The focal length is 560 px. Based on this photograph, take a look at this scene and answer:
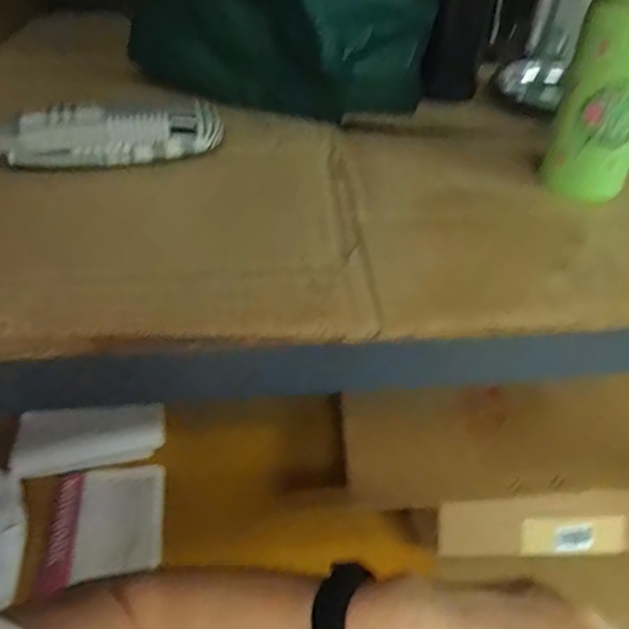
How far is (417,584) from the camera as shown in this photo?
0.309m

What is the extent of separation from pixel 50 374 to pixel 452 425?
0.606 meters

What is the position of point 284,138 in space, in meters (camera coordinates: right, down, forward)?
(-0.024, -0.145, 0.471)

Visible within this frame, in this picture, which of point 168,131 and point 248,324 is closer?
point 248,324

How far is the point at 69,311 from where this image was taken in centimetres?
30.9

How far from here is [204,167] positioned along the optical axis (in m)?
0.431

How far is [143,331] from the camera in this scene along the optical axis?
1.004 feet

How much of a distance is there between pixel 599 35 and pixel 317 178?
21.0 cm

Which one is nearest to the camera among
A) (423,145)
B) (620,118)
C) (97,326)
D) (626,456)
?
(97,326)

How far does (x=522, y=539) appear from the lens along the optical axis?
2.348 feet

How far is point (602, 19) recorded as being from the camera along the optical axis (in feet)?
1.205

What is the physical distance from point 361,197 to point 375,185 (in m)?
0.022

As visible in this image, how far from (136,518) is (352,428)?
1.095 feet

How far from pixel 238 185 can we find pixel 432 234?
14.3 cm

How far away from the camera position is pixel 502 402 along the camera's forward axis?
2.720ft

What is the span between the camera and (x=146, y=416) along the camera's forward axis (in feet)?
2.756

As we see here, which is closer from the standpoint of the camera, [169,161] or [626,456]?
[169,161]

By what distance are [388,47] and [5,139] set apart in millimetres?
293

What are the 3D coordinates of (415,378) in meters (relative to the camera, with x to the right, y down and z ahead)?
(0.068, 0.043, 0.371)

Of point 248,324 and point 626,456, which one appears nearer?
point 248,324

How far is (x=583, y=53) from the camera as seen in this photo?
38.5 cm

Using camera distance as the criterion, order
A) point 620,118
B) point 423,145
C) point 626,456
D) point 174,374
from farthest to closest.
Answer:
point 626,456 > point 423,145 > point 620,118 > point 174,374

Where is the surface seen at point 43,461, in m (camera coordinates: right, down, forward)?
(-0.383, 0.210, 0.801)
